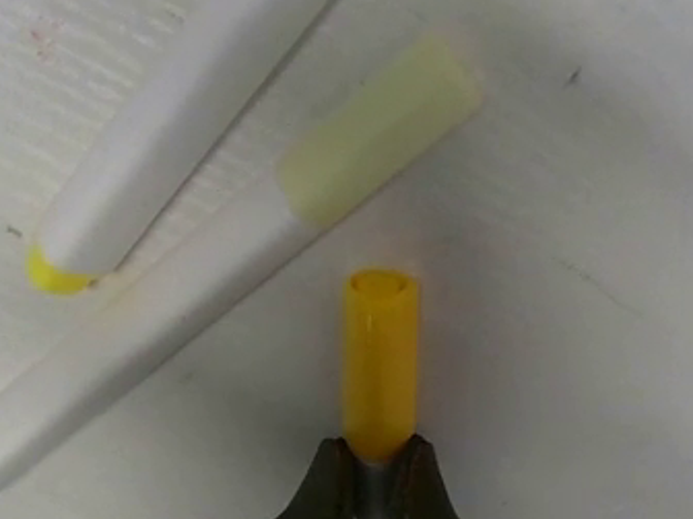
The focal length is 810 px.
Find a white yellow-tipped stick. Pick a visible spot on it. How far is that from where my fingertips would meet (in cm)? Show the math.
Where the fingertips would meet: pixel (382, 458), depth: about 14.9 cm
White yellow-tipped stick: pixel (423, 93), depth: about 11.2 cm
Forward = object depth - fingertip depth = 11.2 - 14.9 = -3.7 cm
Right of the fingertips: about 0.7 cm
Down from the fingertips: about -5.5 cm
Straight-line distance = sqrt(forward^2 + right^2 + down^2) = sqrt((-3.7)^2 + 0.7^2 + (-5.5)^2) = 6.7 cm
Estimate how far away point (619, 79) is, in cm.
11.6
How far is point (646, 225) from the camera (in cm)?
12.7
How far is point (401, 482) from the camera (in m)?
0.126
